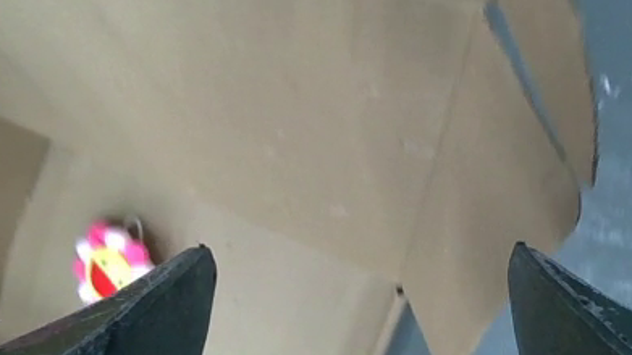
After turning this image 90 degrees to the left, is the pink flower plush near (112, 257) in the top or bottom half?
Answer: bottom
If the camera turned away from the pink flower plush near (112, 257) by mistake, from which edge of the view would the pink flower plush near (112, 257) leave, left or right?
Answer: left
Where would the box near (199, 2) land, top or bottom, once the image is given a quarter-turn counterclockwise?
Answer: bottom
